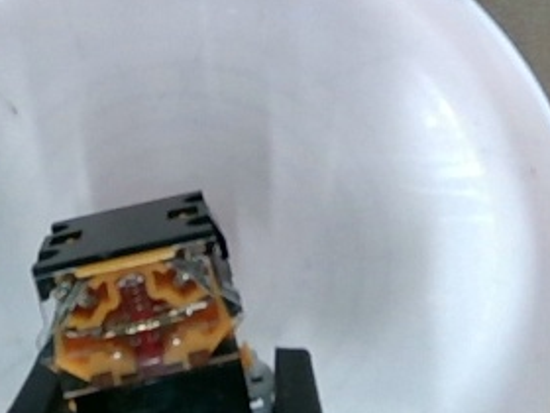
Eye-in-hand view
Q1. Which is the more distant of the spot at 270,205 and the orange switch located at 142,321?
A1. the spot at 270,205

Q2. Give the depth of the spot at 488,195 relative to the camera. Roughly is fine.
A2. 0.18 m

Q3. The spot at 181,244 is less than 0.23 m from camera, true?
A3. yes

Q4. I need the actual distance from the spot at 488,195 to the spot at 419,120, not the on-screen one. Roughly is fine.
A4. 0.02 m

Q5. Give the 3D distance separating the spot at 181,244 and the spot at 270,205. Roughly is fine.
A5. 0.05 m

